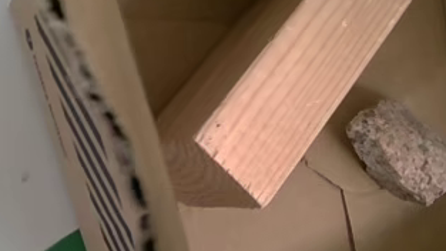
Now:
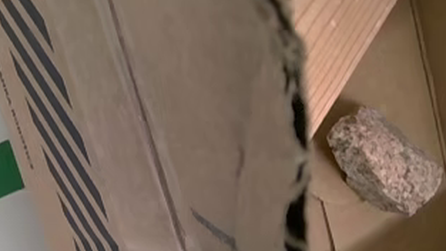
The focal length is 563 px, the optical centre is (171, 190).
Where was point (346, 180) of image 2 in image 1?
[366, 170]
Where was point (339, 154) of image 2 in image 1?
[358, 146]
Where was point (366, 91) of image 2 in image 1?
[391, 84]
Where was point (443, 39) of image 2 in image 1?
out of view
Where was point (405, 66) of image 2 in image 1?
[430, 59]
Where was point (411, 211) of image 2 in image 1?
[428, 201]
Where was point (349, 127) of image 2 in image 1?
[367, 120]
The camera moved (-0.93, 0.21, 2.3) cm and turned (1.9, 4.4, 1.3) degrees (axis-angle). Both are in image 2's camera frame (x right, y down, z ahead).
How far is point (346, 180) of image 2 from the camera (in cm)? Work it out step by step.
In image 1: (366, 170)
Lens distortion: small
Corrected for the turn = (366, 170) rotated by (-1.9, -4.4, -1.3) degrees = (318, 185)
Parallax in x = 318 - 346 = -28 px
Pixels from centre = 318 - 171 = 147 px
Depth = (focal length × move right - pixels from centre × move ahead) / parallax = (563 × (-0.93) - 147 × 2.3) / (-28) = (-523.59 - 338.1) / (-28) = -861.69 / (-28) = 30.8 cm
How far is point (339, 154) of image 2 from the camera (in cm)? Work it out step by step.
In image 1: (358, 146)
Lens distortion: small
Corrected for the turn = (358, 146) rotated by (-1.9, -4.4, -1.3) degrees = (310, 162)
Parallax in x = 310 - 339 = -29 px
Pixels from centre = 310 - 171 = 139 px
Depth = (focal length × move right - pixels from centre × move ahead) / parallax = (563 × (-0.93) - 139 × 2.3) / (-29) = (-523.59 - 319.7) / (-29) = -843.29 / (-29) = 29.1 cm
